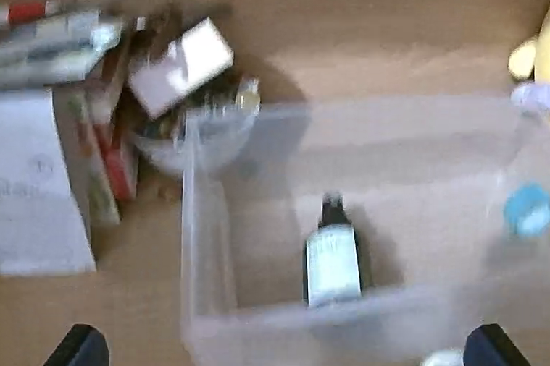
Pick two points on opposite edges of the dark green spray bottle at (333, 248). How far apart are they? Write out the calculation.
True size ≈ 3.3 cm
Edges: (302, 251), (360, 247)
Size in pixels = √((360 − 302)² + (251 − 247)²) = 58 px
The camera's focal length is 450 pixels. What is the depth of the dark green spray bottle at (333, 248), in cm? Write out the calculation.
Depth = focal length × true size ÷ size in pixels = 450 × 3.3 ÷ 58 = 25.6 cm
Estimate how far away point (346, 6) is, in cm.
36.1
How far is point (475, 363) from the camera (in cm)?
10.2
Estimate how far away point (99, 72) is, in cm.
25.5
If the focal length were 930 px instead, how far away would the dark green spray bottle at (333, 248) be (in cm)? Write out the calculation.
Depth = focal length × true size ÷ size in pixels = 930 × 3.3 ÷ 58 = 52.9 cm
